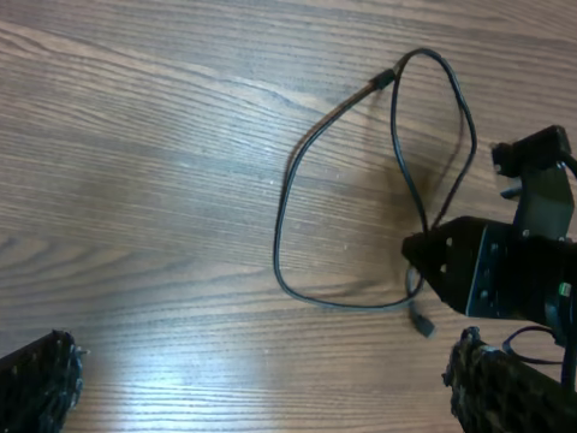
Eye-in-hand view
Q1. What distance is the surface at (523, 135) from the camera at?
A) 0.77 m
B) 0.43 m
A1. B

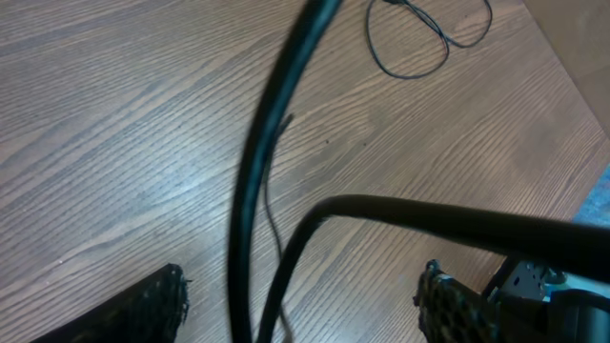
Q2. What distance is the surface at (389, 240) from the camera at?
A) 1.14 m
B) 0.70 m
C) 0.43 m
A2. C

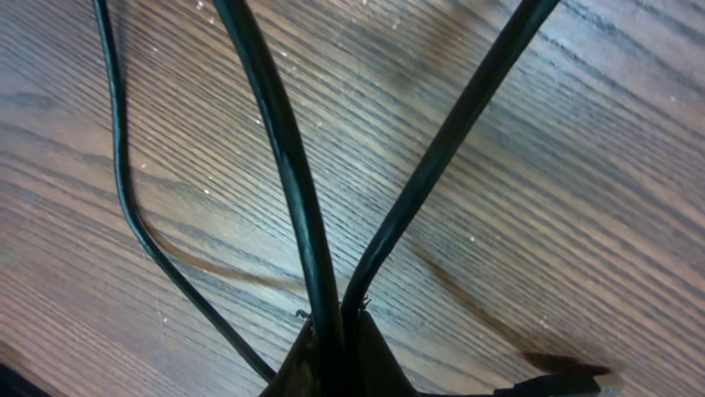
Q3. What distance is the surface at (653, 18) from the camera at?
A) 0.03 m
B) 0.10 m
C) 0.17 m
D) 0.06 m
A3. B

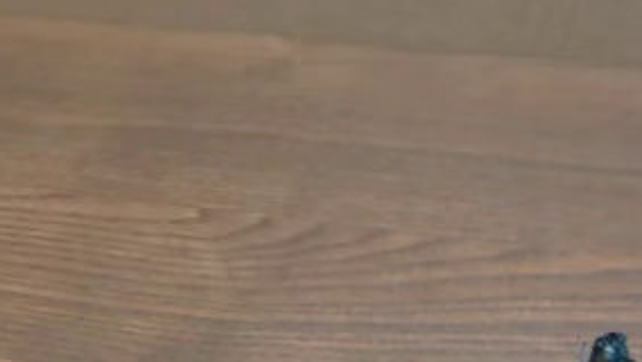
Q4. What distance is the surface at (139, 288) from the camera at?
A) 0.77 m
B) 0.35 m
A4. B

